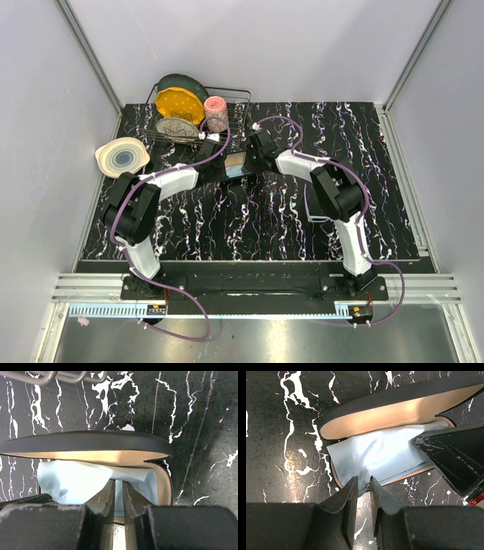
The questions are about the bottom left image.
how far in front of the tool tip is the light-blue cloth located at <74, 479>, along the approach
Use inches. About 0.4 in.
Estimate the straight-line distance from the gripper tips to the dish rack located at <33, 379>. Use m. Approximately 0.106 m.
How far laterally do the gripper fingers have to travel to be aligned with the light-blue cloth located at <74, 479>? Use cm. 5.0 cm to the left or so.
